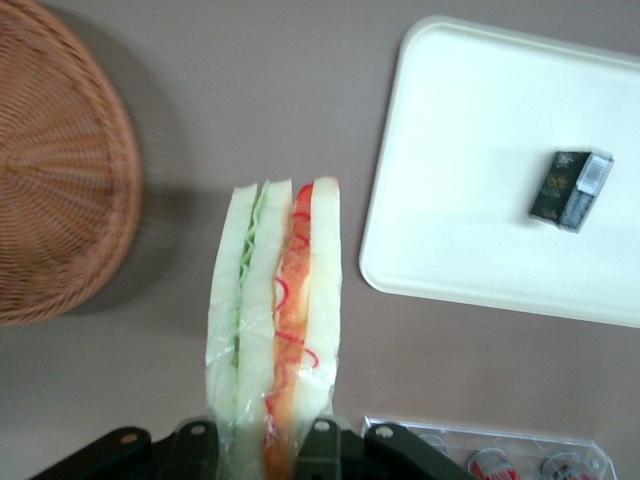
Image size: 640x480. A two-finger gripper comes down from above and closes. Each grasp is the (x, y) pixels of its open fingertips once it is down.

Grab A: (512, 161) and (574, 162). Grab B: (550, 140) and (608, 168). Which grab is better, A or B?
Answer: B

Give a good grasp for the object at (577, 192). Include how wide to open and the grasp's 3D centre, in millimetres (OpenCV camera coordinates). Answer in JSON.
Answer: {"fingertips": [[545, 229], [585, 146]], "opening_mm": 87, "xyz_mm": [243, -56, 387]}

